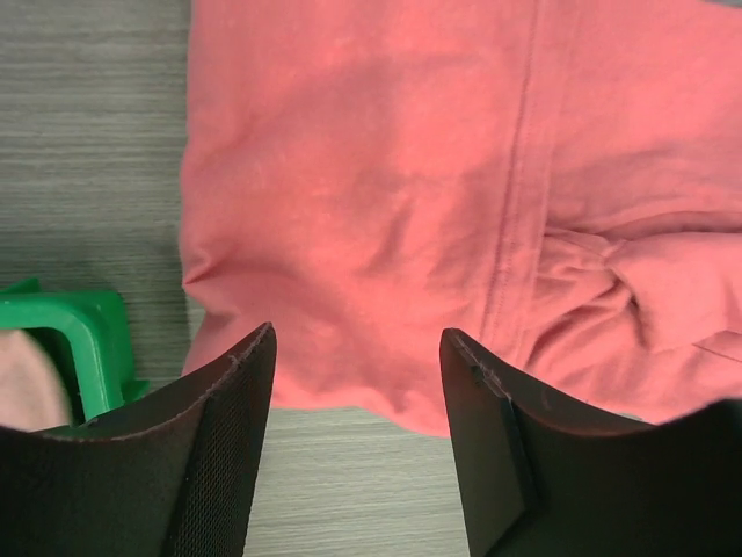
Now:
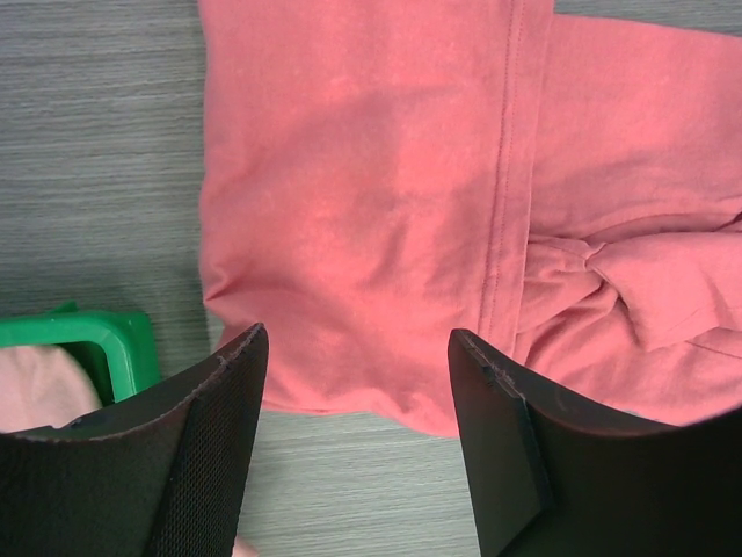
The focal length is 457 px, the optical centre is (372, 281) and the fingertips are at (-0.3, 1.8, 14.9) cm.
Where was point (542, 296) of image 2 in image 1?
[552, 293]
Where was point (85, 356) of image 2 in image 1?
[48, 340]
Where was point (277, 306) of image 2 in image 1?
[265, 293]
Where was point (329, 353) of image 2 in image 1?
[321, 346]
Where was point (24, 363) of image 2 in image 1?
out of view
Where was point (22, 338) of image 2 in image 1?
out of view
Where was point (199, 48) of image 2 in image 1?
out of view
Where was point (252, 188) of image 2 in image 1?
[240, 160]
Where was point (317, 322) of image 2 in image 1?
[308, 311]
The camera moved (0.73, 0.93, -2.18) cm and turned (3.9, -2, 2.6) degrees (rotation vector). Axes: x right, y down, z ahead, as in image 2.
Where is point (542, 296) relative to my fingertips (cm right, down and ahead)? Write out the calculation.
Match in image 1: (552, 293)
Lens distortion: small
With the camera's turn undone = (552, 293) rotated by (-3.9, 2, -2.6) degrees = (572, 316)
Shift in x = 572 - 542 = 30 px
Pixels from centre = 572 - 372 = 200 px
Depth = (focal length * move right - pixels from centre * move ahead) / shift = (457 * 0.73 - 200 * (-2.18)) / 30 = (333.61 - (-436)) / 30 = 769.61 / 30 = 25.7 cm
Right of the camera = (x - centre x) * depth / focal length = (542 - 372) * 25.7 / 457 = 9.6 cm
Down from the camera = (y - centre y) * depth / focal length = (296 - 281) * 25.7 / 457 = 0.8 cm
Offset = (right, down, depth) - fingertips = (9.6, 0.8, 25.7) - (-0.3, 1.8, 14.9) = (9.9, -1.0, 10.8) cm
If I closed now, would that point be between the fingertips? no
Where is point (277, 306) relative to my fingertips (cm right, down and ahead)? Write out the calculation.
Match in image 1: (265, 293)
Lens distortion: small
With the camera's turn undone = (265, 293) rotated by (-3.9, 2, -2.6) degrees = (283, 328)
Shift in y = 328 - 306 = 22 px
Pixels from centre = 328 - 281 = 47 px
Depth = (focal length * move down - pixels from centre * move ahead) / shift = (457 * 0.93 - 47 * (-2.18)) / 22 = (425.01 - (-102.46)) / 22 = 527.47 / 22 = 24.0 cm
Right of the camera = (x - centre x) * depth / focal length = (277 - 372) * 24.0 / 457 = -5.0 cm
Down from the camera = (y - centre y) * depth / focal length = (306 - 281) * 24.0 / 457 = 1.3 cm
Offset = (right, down, depth) - fingertips = (-5.0, 1.3, 24.0) - (-0.3, 1.8, 14.9) = (-4.7, -0.5, 9.1) cm
If I closed now, would that point be between the fingertips? no
